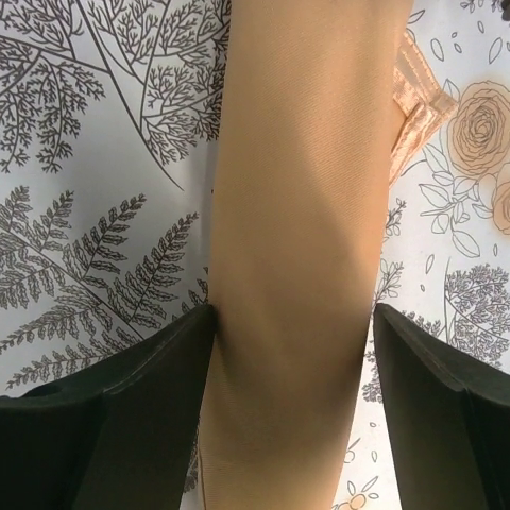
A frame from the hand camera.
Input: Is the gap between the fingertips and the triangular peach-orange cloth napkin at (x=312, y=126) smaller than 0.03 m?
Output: no
